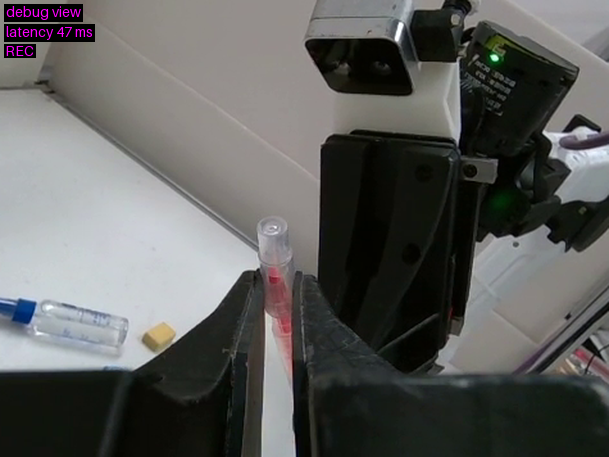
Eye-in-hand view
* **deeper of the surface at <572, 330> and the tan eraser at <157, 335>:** the surface at <572, 330>
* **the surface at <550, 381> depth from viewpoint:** 3.5 cm
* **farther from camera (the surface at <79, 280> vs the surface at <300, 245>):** the surface at <300, 245>
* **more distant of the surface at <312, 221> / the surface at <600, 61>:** the surface at <312, 221>
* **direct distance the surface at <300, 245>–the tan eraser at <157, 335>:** 40.6 cm
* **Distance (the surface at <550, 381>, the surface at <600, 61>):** 81.5 cm
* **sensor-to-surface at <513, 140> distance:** 26.3 cm
